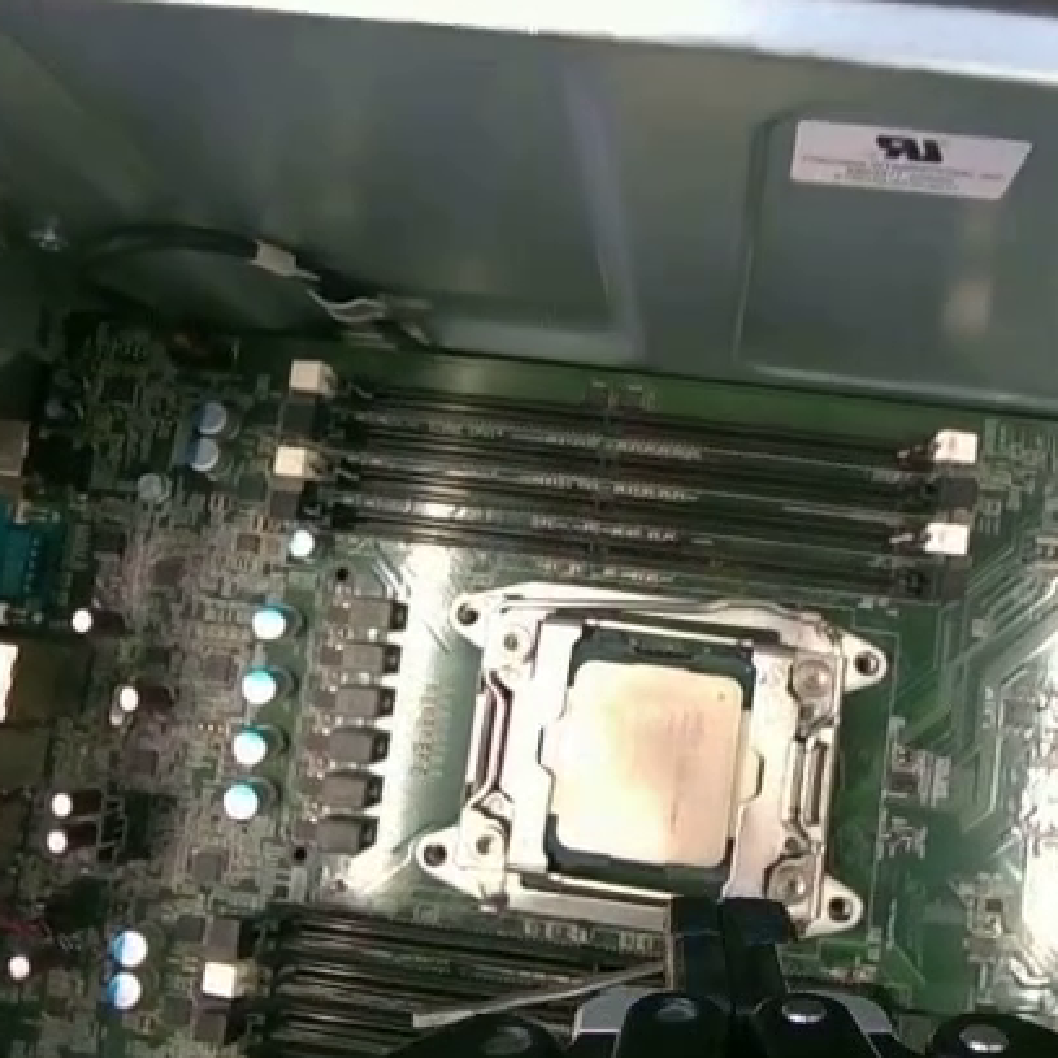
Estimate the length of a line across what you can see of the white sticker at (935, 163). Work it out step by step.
Actual size ≈ 3.1 cm
Edges: (793, 150), (1018, 172)
Apparent size = √((1018 - 793)² + (172 - 150)²) = 226 px
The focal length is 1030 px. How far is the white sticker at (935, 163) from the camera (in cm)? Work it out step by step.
Depth = focal length · actual size / apparent size = 1030 · 3.1 / 226 = 14.1 cm
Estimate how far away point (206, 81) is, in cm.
14.1
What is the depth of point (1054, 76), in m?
0.100
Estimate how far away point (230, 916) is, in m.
0.227
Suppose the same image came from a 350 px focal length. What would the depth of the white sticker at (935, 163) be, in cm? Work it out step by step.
Depth = focal length · actual size / apparent size = 350 · 3.1 / 226 = 4.8 cm
